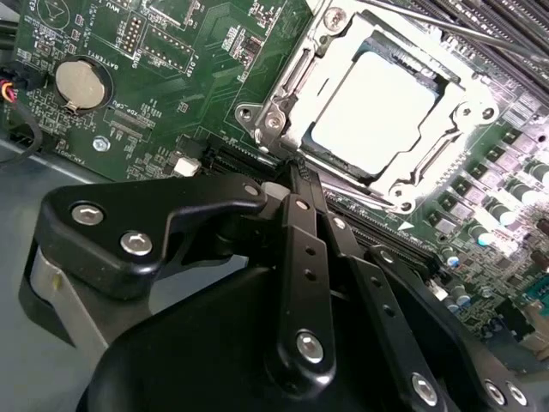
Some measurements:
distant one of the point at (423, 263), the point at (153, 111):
the point at (423, 263)
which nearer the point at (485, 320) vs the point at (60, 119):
the point at (60, 119)
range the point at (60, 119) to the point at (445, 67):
173 millimetres
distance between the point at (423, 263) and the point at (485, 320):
75 millimetres
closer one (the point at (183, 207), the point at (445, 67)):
the point at (183, 207)
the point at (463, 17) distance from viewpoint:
133 millimetres
